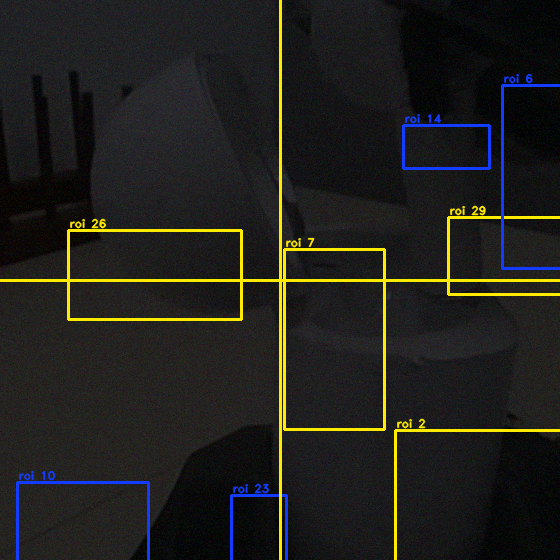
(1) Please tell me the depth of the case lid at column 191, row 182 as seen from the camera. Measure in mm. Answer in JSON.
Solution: {"result_mm": 69}
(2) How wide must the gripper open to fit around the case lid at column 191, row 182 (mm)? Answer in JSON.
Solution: {"result_mm": 16}
